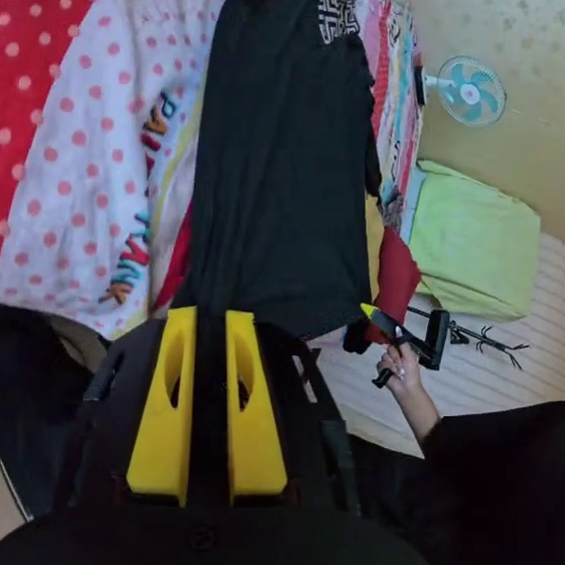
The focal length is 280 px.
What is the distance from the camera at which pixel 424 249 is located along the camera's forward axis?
195.4 cm

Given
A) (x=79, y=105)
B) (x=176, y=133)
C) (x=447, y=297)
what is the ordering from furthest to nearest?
1. (x=447, y=297)
2. (x=176, y=133)
3. (x=79, y=105)

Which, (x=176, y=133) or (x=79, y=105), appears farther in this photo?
(x=176, y=133)

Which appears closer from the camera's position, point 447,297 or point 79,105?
point 79,105

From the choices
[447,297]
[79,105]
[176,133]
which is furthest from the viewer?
[447,297]

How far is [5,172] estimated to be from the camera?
107 mm

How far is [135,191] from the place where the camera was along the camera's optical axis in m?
0.185

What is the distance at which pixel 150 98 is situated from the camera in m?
0.176

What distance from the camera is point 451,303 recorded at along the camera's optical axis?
2.003 meters

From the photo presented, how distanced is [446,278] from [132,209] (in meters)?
2.157

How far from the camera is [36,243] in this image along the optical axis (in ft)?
0.461

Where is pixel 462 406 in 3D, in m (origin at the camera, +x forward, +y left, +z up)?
(1.953, -1.531, -0.932)

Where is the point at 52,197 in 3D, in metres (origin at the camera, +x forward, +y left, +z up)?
(0.140, 0.147, 0.063)

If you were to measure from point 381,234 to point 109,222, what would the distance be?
72.1 cm

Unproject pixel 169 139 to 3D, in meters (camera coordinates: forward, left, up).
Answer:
(0.208, 0.088, 0.123)

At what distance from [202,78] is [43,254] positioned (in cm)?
20.1

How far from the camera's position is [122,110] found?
0.158 metres

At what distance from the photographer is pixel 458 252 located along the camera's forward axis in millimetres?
1864

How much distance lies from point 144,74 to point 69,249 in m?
0.145

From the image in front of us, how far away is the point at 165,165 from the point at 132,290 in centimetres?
11.1

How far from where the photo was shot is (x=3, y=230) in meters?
0.118

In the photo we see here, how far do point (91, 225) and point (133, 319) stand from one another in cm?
9.6
